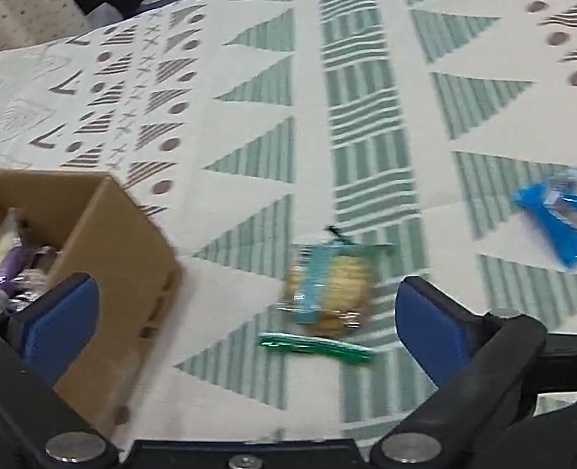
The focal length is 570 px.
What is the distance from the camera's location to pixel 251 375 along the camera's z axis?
0.31 m

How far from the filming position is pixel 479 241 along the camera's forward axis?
0.31 m

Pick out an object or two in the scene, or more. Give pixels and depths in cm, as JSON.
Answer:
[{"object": "teal label", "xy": [312, 283], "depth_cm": 30.7}, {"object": "thin green stick-shaped packet", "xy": [314, 346], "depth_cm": 30.0}, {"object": "blue wrapper", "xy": [566, 215], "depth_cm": 27.9}, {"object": "patterned blanket", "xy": [497, 70], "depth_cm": 37.9}, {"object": "box", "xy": [115, 231], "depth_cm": 29.6}]

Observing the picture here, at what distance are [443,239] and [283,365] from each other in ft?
0.37

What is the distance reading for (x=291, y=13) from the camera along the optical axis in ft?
1.68

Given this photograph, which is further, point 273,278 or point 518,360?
point 273,278

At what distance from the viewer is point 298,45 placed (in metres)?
0.48

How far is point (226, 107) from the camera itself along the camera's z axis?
0.46 meters

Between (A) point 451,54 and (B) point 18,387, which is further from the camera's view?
(A) point 451,54

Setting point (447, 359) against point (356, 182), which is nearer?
point (447, 359)

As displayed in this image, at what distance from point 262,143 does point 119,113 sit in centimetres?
17.3

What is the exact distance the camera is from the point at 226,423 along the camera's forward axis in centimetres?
29.4

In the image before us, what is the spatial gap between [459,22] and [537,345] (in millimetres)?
395

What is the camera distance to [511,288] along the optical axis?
28.7cm

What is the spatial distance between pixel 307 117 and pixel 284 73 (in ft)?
0.20

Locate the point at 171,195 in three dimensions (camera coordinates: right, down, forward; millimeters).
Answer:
(-86, -28, 413)

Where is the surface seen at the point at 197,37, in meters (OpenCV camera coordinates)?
(-0.088, -0.192, 0.532)

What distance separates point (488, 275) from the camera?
296 mm
